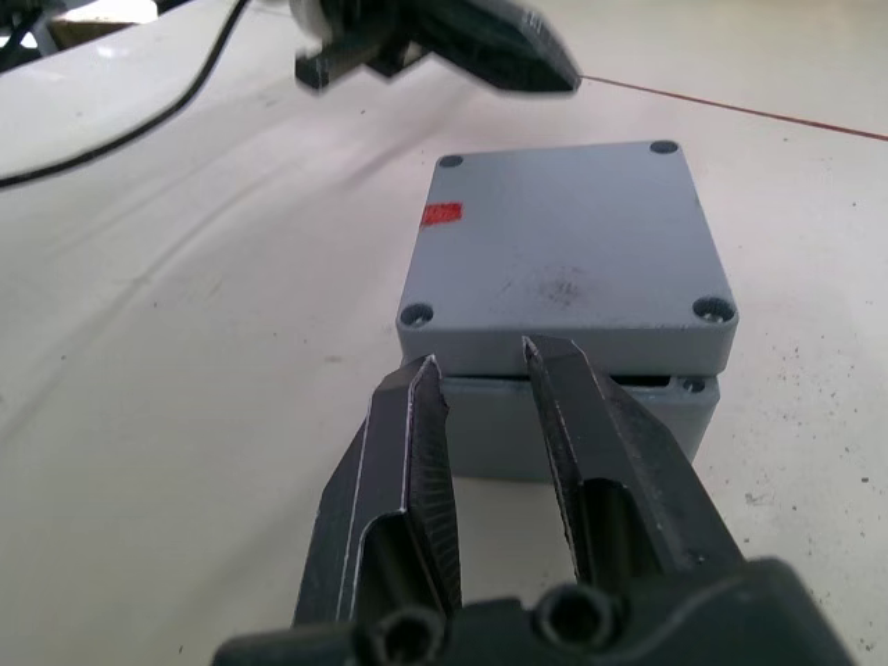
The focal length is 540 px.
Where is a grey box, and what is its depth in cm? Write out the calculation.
Pixel: (584, 246)
Edges: (412, 260), (717, 258)
Apparent span = √((717 − 412)² + (260 − 258)²) = 305 px
Actual span ≈ 6.6 cm
Distance from the camera = focal length × actual span ÷ apparent span = 540 × 6.6 ÷ 305 = 11.7 cm
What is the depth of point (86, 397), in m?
0.184
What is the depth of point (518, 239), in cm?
12.6
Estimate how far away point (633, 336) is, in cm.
10.4
